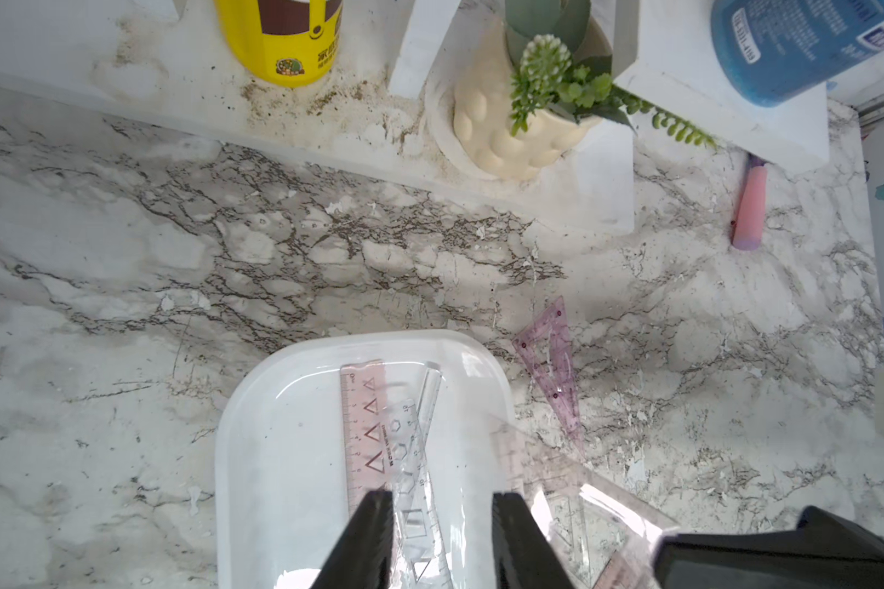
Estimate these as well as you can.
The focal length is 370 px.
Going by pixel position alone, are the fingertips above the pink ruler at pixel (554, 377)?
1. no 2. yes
1
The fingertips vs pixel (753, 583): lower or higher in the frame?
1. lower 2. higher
2
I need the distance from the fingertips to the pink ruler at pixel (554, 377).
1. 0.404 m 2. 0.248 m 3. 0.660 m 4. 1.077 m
2
